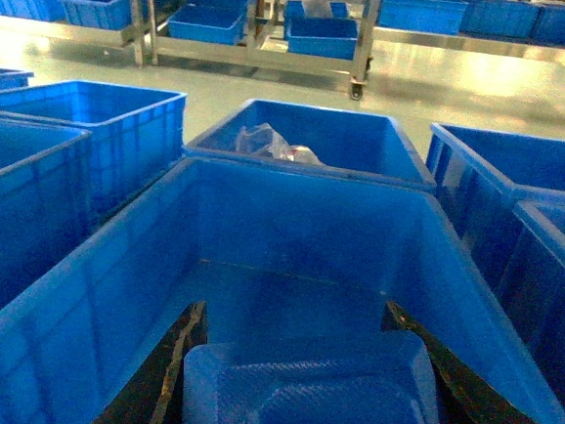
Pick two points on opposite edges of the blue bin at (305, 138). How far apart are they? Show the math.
Physical size ≈ 35.0 cm
Edge pixels: (216, 124), (419, 156)
Size in the image = √((419 − 216)² + (156 − 124)²) = 206 px
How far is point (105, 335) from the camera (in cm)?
34.2
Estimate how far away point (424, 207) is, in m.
0.473
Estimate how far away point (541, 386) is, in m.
0.223
